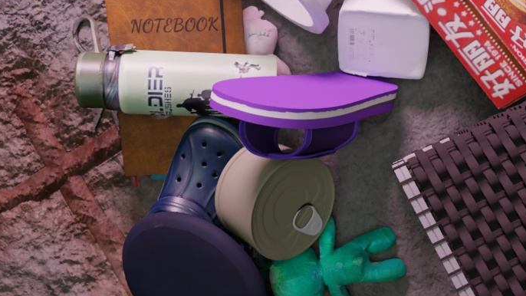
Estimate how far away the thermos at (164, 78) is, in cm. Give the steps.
Opposite edges: (75, 63), (277, 73)
Actual span across the line of sight ≈ 23.6 cm
Span in the image = √((277 - 75)² + (73 - 63)²) = 202 px
Focal length ≈ 700 px
Distance = focal length × actual span / span in the image = 700 × 23.6 / 202 = 81.8 cm
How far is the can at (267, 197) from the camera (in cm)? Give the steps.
Opposite edges: (214, 202), (334, 202)
Actual span across the line of sight ≈ 14.3 cm
Span in the image = 334 - 214 = 120 px
Distance = focal length × actual span / span in the image = 700 × 14.3 / 120 = 83.4 cm
